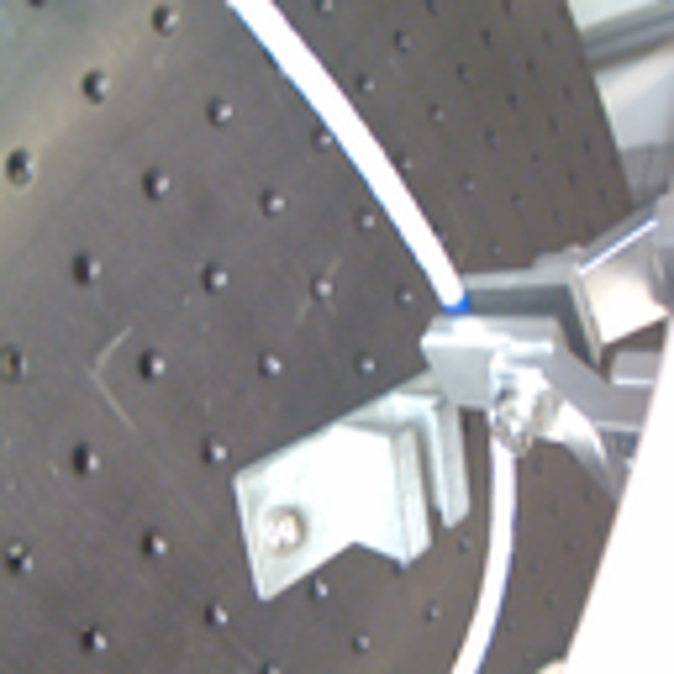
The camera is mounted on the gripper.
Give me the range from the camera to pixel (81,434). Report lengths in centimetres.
Approx. 12.4 cm.
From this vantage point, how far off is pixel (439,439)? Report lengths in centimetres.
Approx. 16.0 cm.
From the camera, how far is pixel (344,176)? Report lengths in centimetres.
Approx. 17.3 cm.
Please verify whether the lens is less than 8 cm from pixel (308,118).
No.
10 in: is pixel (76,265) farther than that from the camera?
No.
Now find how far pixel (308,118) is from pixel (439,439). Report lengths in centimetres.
Approx. 8.3 cm.
